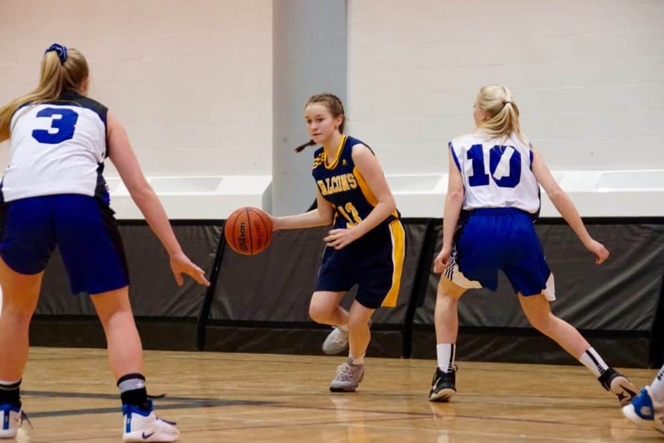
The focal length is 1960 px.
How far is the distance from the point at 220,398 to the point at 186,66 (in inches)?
474

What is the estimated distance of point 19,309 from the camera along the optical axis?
702 cm

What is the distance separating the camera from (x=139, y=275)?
17200 mm

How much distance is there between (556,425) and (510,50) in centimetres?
1143

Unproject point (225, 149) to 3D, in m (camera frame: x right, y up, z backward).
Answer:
(-1.15, 0.78, -21.18)

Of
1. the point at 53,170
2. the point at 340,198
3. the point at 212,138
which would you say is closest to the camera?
the point at 53,170

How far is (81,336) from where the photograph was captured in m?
17.1

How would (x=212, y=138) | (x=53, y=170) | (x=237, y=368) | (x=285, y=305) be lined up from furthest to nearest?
(x=212, y=138), (x=285, y=305), (x=237, y=368), (x=53, y=170)

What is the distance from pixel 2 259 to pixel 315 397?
3.38m

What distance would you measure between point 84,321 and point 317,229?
2333 millimetres

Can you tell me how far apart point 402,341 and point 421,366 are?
4.95 ft

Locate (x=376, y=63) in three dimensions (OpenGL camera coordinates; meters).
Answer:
(0.45, 1.61, -19.93)

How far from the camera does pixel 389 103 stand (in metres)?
19.9

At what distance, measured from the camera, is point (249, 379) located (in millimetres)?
11808

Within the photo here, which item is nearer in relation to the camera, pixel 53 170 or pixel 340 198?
pixel 53 170

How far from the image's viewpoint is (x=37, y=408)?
8961 mm

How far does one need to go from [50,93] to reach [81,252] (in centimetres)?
68

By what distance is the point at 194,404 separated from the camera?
929 centimetres

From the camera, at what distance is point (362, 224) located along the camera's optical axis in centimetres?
1001

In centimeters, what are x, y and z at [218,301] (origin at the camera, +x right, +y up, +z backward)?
(-96, -68, -1654)

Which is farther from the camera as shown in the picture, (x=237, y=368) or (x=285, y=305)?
(x=285, y=305)

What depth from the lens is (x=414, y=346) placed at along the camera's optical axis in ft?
49.5

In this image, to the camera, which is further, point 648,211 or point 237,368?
point 648,211
